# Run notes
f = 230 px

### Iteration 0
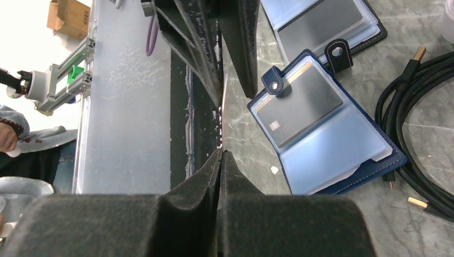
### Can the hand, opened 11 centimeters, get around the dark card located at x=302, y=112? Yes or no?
Yes.


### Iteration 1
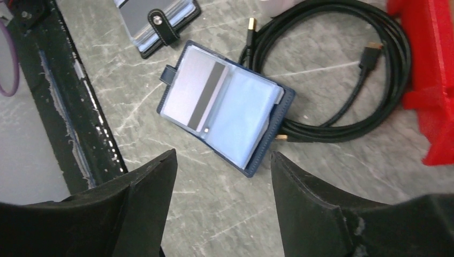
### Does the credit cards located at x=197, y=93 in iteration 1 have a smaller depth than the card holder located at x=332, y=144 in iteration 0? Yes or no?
No.

